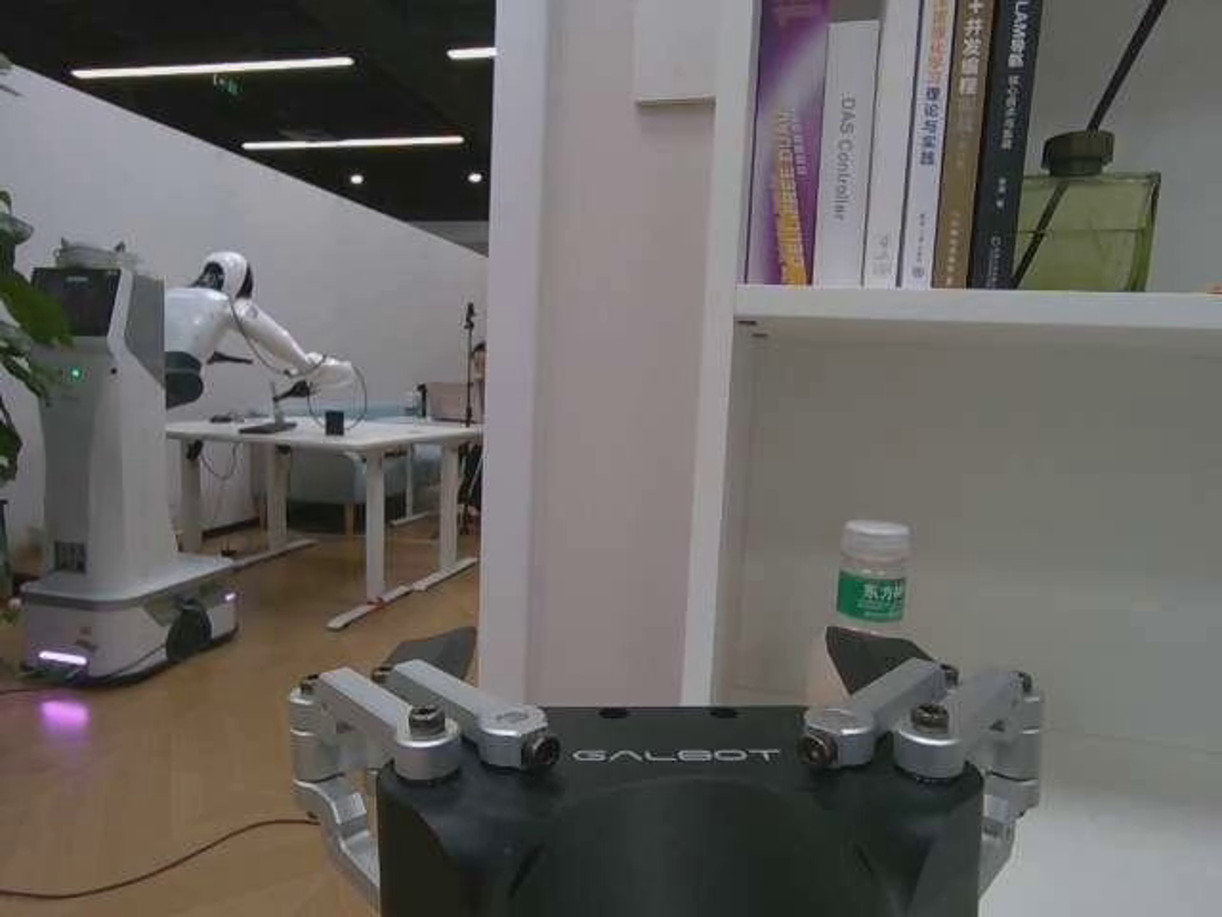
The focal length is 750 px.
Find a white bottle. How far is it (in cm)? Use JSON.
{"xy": [871, 587], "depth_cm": 45.8}
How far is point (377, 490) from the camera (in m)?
3.12
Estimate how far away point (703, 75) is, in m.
0.67
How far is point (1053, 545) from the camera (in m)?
0.63
